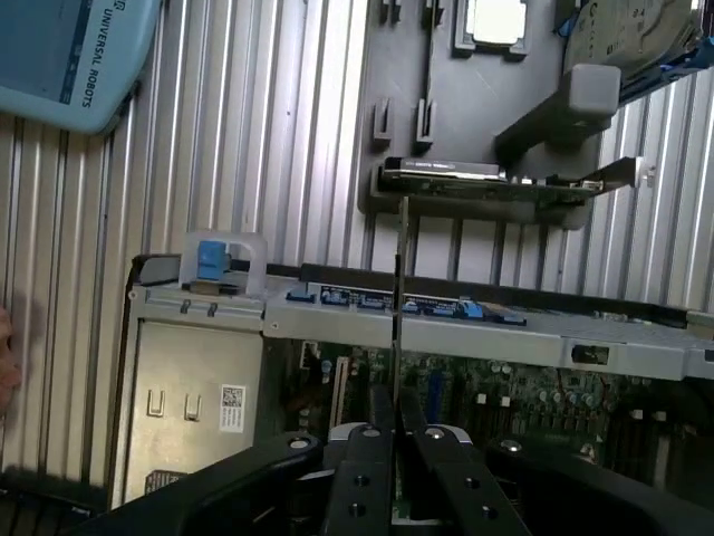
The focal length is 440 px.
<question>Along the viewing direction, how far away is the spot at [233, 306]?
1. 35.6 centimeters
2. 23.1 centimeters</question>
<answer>2</answer>
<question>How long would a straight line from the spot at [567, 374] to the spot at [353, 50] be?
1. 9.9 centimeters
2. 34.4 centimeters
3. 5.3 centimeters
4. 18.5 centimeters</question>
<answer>2</answer>
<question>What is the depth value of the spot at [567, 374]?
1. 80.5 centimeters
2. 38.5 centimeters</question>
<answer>2</answer>
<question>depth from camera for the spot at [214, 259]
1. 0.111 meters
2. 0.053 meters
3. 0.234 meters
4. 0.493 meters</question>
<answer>3</answer>
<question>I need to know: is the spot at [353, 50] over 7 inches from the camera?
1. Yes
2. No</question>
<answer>1</answer>
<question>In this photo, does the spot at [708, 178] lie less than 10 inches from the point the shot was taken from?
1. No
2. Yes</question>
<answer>1</answer>
